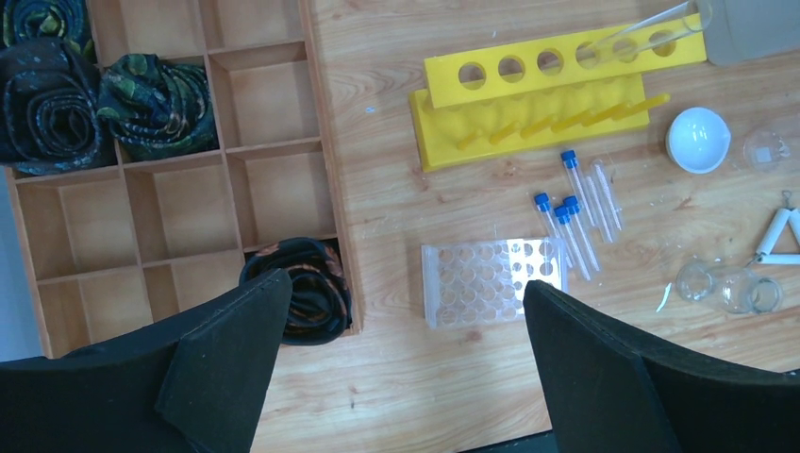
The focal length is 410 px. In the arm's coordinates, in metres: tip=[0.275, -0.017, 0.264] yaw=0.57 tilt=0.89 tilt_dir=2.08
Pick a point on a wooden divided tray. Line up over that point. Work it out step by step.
Wooden divided tray: pixel (140, 230)
Going straight down, the gripper lands at: (388, 252)
Error right in the image ≈ -0.212 m
Error up in the image ≈ 0.015 m
Image right, in the arm's axes = (cos(yaw), sin(yaw)) = (cos(0.57), sin(0.57)) = (0.842, 0.540)
Image up, in the arm's axes = (-sin(yaw), cos(yaw)) = (-0.540, 0.842)
Move = error right · image right + error up · image up = -0.212 · (0.842, 0.540) + 0.015 · (-0.540, 0.842) = (-0.187, -0.102) m
Target = tip + move = (0.275, -0.017) + (-0.187, -0.102) = (0.088, -0.119) m
Distance to move = √((-0.187)² + (-0.102)²) = 0.213 m
Lined up to begin with (within 0.02 m)? 0.213 ≥ 0.02, so no
